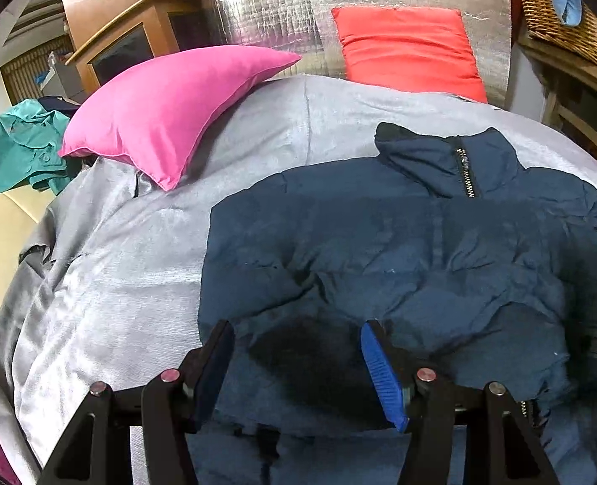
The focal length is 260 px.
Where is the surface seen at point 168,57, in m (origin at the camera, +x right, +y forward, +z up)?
(-0.237, 0.341, 0.349)

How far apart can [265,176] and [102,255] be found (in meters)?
0.26

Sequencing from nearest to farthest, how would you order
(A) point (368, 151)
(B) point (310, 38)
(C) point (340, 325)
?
(C) point (340, 325) → (A) point (368, 151) → (B) point (310, 38)

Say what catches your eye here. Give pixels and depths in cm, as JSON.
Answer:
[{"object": "blue jacket", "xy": [401, 239], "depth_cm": 15.4}, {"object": "grey bed", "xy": [127, 273], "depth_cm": 24.6}]

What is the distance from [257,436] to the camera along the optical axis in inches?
4.53

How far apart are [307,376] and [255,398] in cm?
3.2

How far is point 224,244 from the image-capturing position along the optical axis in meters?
0.19

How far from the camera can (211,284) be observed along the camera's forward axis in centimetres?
16.8

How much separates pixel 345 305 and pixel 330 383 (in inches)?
1.75

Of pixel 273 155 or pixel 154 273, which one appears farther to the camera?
pixel 273 155

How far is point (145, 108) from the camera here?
0.898 feet

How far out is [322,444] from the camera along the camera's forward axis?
0.11 m

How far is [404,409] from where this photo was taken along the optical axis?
2.37 inches

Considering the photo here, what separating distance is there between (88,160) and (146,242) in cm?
34.8

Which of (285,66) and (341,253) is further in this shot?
(285,66)

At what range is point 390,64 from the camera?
0.51m

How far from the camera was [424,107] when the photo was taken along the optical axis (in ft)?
1.28

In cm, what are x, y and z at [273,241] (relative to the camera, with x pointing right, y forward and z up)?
(-1.7, 17.8, 0.1)
